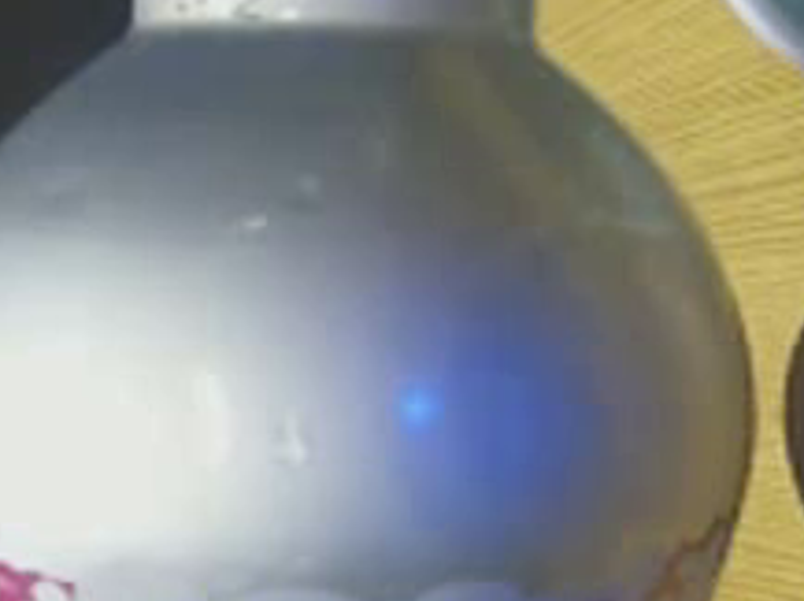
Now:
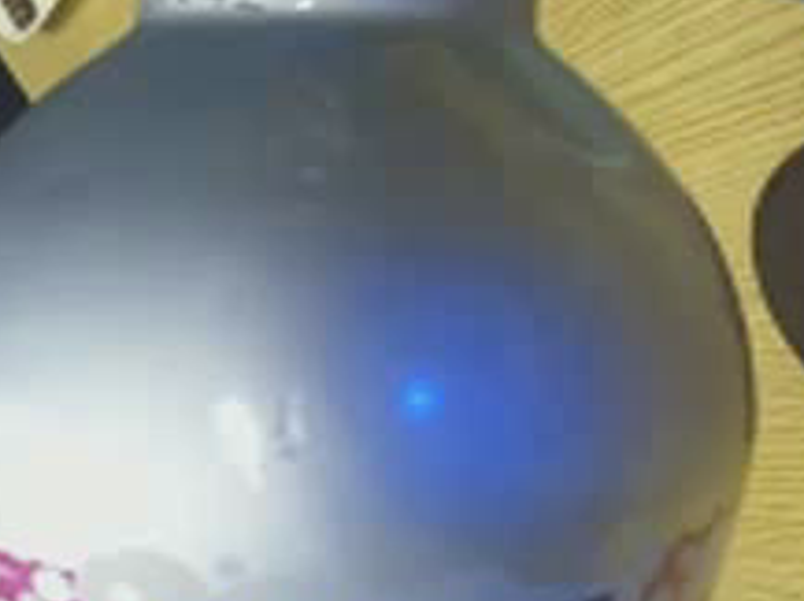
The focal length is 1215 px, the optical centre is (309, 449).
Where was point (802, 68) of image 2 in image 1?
out of view
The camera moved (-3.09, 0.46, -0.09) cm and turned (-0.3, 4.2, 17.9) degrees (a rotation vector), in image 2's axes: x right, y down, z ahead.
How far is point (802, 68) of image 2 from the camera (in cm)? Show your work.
Match in image 1: out of view, so can't triangulate
Estimated depth ≈ 23.8 cm
